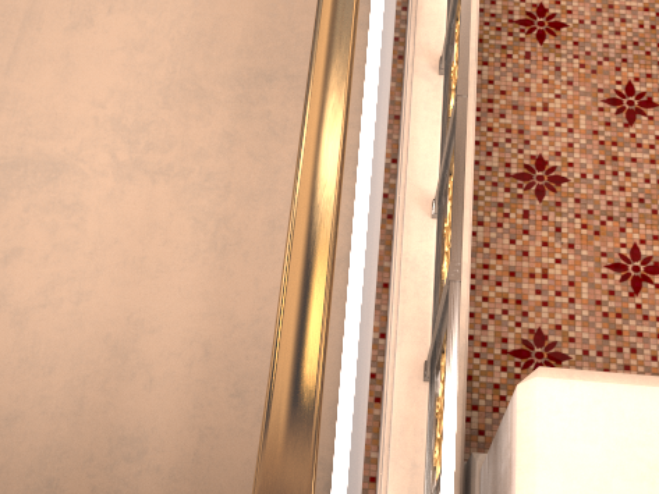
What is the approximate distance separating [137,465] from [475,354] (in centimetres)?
331

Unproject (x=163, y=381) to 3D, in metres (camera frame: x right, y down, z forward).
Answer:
(-0.86, 0.70, 6.33)

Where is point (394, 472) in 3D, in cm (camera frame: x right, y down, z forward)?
(15, 51, 278)

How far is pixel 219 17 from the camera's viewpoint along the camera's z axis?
7.43 m

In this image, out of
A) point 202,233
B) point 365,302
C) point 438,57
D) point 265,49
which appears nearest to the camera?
point 438,57

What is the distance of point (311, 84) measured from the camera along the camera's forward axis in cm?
304

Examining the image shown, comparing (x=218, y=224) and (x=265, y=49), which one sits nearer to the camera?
(x=218, y=224)

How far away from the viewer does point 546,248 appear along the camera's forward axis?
335 cm

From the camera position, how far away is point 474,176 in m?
3.46

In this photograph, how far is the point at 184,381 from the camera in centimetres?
633

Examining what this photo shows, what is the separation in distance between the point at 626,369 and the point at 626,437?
3.17 ft

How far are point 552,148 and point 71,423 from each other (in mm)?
3531

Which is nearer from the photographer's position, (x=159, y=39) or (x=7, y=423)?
(x=7, y=423)

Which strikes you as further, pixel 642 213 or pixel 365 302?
pixel 365 302

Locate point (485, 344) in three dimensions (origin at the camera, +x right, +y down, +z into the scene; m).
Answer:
(0.41, 0.26, 3.22)

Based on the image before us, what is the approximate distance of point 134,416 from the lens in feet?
20.4

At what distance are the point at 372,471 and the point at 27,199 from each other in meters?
4.25

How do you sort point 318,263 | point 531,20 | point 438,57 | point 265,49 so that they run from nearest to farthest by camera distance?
point 318,263, point 438,57, point 531,20, point 265,49

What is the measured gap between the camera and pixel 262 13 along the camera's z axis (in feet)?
24.4

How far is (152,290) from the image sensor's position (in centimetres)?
657

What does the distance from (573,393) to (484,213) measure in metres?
1.17

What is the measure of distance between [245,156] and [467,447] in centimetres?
411

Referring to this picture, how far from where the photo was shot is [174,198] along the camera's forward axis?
269 inches
